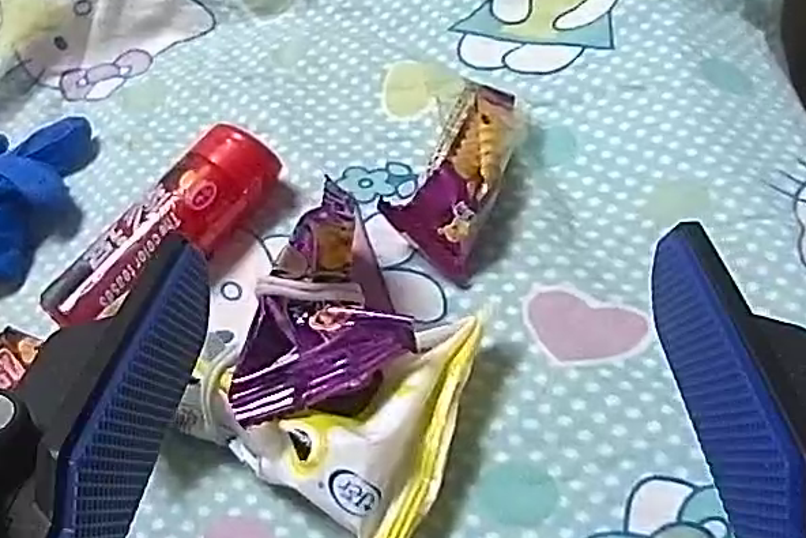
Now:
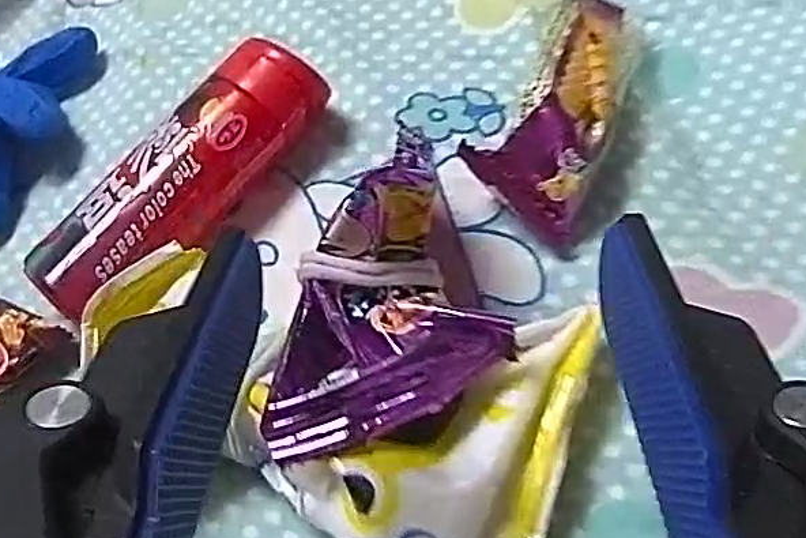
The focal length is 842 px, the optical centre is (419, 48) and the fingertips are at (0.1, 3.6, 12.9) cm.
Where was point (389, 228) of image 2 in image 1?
[322, 257]
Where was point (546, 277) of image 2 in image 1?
[447, 302]
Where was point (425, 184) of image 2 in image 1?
[347, 223]
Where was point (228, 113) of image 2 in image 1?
[201, 181]
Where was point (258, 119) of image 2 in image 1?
[225, 185]
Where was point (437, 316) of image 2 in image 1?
[356, 316]
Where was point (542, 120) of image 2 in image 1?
[440, 181]
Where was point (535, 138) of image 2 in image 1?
[435, 195]
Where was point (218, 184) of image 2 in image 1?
[195, 235]
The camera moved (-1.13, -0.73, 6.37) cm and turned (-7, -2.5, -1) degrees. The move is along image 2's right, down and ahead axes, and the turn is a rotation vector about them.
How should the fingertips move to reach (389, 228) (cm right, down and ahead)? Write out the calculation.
Match in image 1: (322, 257)
Lens distortion: small
With the camera's turn undone = (322, 257) rotated by (7, 2.5, 1) degrees = (358, 149)
Shift in y = 149 - 228 = -79 px
Pixels from centre = 149 - 48 = 101 px
Depth = (focal length × move down - pixels from centre × move ahead) / shift = (842 × (-0.73) - 101 × 6.37) / (-79) = (-614.66 - 643.37) / (-79) = -1258.03 / (-79) = 15.9 cm
Right of the camera = (x - centre x) × depth / focal length = (389 - 419) × 15.9 / 842 = -0.6 cm
Down from the camera = (y - centre y) × depth / focal length = (228 - 48) × 15.9 / 842 = 3.4 cm
Offset = (right, down, depth) - fingertips = (-0.6, 3.4, 15.9) - (0.1, 3.6, 12.9) = (-0.7, -0.2, 3.0) cm
Between the fingers? no
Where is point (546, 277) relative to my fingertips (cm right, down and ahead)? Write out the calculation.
Match in image 1: (447, 302)
Lens distortion: small
With the camera's turn undone = (447, 302) rotated by (7, 2.5, 1) degrees = (479, 194)
Shift in y = 194 - 277 = -83 px
Pixels from centre = 194 - 48 = 146 px
Depth = (focal length × move down - pixels from centre × move ahead) / shift = (842 × (-0.73) - 146 × 6.37) / (-83) = (-614.66 - 930.02) / (-83) = -1544.68 / (-83) = 18.6 cm
Right of the camera ≈ 2.9 cm
Down from the camera ≈ 5.2 cm
Offset = (right, down, depth) - fingertips = (2.9, 5.2, 18.6) - (0.1, 3.6, 12.9) = (2.8, 1.6, 5.7) cm
Between the fingers? no
